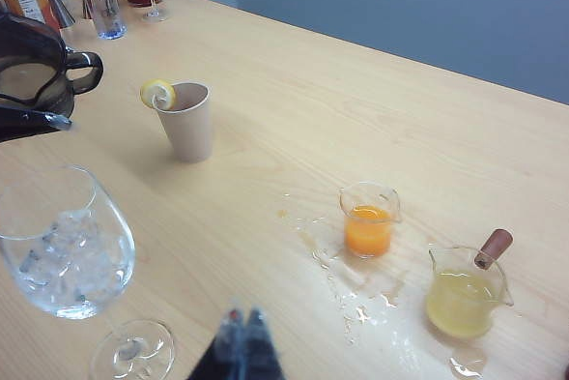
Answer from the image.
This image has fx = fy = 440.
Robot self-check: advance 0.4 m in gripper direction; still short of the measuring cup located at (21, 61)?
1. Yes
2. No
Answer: 2
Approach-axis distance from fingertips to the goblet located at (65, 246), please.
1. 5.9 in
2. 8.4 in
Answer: 1
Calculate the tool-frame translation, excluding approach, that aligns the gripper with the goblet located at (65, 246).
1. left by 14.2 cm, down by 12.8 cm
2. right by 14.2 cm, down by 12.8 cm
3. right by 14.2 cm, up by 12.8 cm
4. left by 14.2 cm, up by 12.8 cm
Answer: 1
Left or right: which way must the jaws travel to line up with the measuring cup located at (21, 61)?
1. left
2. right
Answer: 1
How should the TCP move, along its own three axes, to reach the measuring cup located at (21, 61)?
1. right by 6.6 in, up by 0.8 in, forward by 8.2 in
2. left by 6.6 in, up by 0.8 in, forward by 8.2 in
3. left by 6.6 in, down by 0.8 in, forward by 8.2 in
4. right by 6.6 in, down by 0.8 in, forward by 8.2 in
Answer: 3
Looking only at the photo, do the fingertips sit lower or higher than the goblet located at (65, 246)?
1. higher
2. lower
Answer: 2
